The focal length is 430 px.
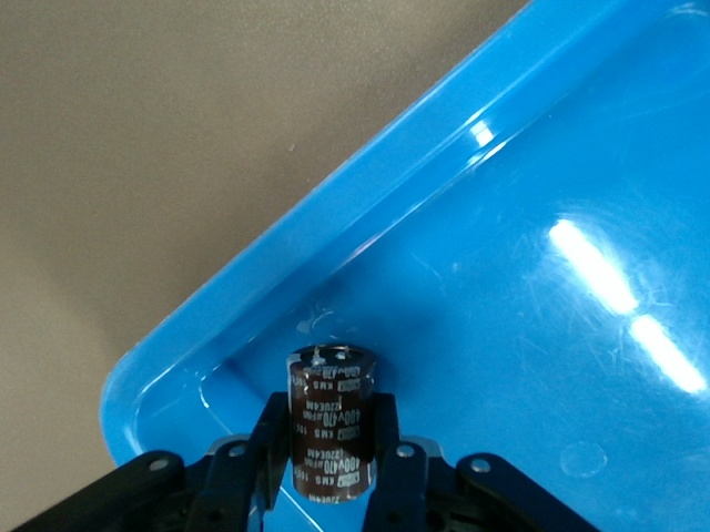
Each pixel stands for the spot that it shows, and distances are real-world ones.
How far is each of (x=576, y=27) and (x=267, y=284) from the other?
0.101 metres

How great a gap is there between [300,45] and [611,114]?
0.325ft

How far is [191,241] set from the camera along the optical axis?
0.161 meters

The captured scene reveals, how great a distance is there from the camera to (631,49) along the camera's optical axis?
0.403ft

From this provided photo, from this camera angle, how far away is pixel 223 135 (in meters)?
0.150

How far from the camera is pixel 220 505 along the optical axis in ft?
0.288

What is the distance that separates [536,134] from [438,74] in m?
0.036

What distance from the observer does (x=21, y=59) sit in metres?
0.153

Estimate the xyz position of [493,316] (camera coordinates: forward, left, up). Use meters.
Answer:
(0.149, -0.047, -0.016)

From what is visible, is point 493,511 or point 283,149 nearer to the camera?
point 493,511

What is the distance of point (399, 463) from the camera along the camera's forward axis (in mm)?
111

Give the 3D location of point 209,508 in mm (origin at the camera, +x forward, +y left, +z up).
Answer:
(88, 31, -49)

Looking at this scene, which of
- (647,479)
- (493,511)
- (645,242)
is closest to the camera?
(493,511)

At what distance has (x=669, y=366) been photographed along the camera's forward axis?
0.476ft

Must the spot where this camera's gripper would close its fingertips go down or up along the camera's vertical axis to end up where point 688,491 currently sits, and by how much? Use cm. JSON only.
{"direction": "down", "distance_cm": 1.9}

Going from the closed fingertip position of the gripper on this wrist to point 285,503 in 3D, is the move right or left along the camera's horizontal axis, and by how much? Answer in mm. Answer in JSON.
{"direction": "left", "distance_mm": 20}

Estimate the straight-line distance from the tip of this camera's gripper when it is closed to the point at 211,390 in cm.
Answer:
5.0

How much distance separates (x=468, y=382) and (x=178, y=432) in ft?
0.361

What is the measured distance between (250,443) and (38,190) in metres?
0.130

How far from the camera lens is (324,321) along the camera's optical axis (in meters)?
0.157

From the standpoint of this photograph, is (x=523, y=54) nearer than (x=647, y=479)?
Yes

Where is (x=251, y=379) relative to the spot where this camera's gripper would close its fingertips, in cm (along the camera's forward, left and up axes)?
(0.3, 3.1, 2.0)

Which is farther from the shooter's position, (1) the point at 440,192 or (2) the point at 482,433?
(2) the point at 482,433

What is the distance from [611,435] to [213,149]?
17.6cm

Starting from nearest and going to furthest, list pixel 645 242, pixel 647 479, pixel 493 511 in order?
1. pixel 493 511
2. pixel 645 242
3. pixel 647 479

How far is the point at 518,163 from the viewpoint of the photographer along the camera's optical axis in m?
0.135

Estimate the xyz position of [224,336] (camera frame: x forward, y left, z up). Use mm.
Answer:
(138, 43, -21)
